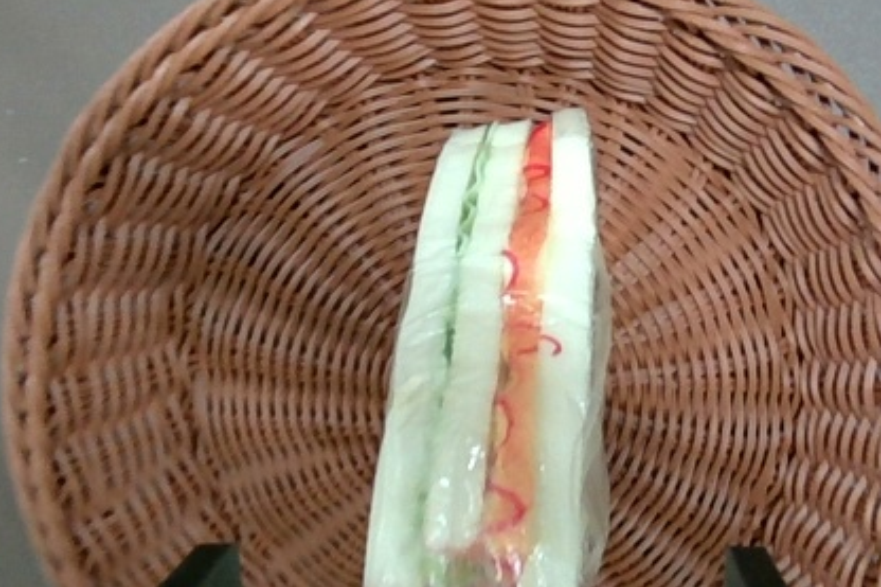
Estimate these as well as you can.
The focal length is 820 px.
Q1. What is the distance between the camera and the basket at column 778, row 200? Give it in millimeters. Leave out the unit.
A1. 268

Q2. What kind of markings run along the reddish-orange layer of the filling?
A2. Small curved red squiggles run along it.

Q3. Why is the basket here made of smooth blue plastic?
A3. It isn't blue or smooth; the basket is brown and woven.

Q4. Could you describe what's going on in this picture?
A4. A wrapped sandwich with pale bread and green and orange-red fillings lies in a round, brown woven basket. The basket sits on a plain grey surface, and two dark gripper tips show at the bottom edge of the view.

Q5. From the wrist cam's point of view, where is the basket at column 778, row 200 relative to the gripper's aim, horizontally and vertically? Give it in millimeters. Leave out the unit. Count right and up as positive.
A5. [87, 65]

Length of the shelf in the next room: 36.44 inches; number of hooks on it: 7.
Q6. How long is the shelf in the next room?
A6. 36.44 inches

